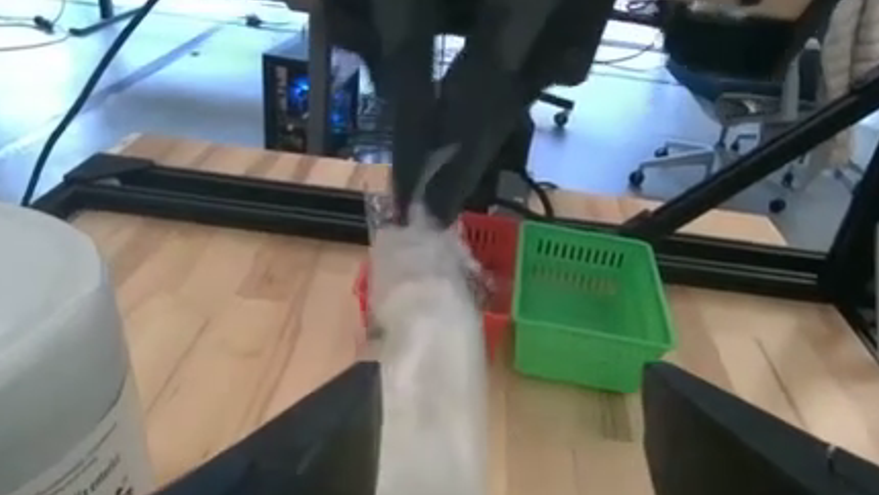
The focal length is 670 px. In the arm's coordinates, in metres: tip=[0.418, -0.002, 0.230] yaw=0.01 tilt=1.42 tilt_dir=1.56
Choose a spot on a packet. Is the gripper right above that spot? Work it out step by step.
Packet: at (426, 383)
Where the gripper would land: below the image
Error right in the image ~ -0.016 m
Error up in the image ~ 0.023 m
Image right, in the arm's axes = (cos(yaw), sin(yaw)) = (cos(0.01), sin(0.01)) = (1.000, 0.010)
Image up, in the arm's axes = (-sin(yaw), cos(yaw)) = (-0.010, 1.000)
Move = error right * image right + error up * image up = -0.016 * (1.000, 0.010) + 0.023 * (-0.010, 1.000) = (-0.016, 0.023) m
New position = tip + move = (0.418, -0.002) + (-0.016, 0.023) = (0.402, 0.021) m
Length of the move = sqrt((-0.016)**2 + 0.023**2) = 0.028 m
Lined up (within 0.02 m)? 0.028 >= 0.02, so no
